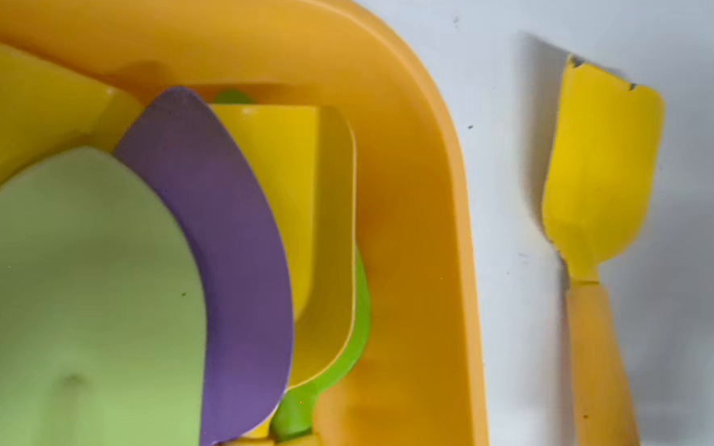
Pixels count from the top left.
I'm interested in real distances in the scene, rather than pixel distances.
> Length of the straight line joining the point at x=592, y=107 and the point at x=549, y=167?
About 0.035 meters.
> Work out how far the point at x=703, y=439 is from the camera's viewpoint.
About 0.304 meters.
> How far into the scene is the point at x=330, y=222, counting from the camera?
About 0.170 meters.
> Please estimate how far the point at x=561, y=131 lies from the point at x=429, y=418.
About 0.155 meters.
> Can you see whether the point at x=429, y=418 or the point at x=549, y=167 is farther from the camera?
The point at x=549, y=167.
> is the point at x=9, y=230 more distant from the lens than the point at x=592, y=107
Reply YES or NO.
NO.
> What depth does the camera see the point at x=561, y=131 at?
About 0.267 meters.
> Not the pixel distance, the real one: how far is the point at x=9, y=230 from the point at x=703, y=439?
About 0.341 meters.
